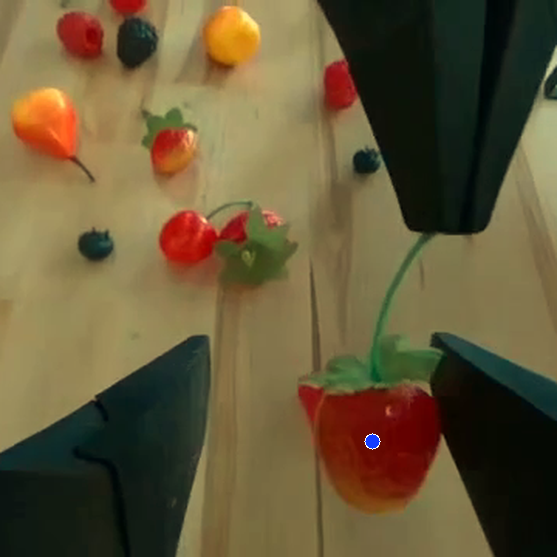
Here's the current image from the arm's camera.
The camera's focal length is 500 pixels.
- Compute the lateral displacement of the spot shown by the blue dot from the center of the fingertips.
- 0.5 cm right
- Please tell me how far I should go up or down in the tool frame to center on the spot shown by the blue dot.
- 0.1 cm down
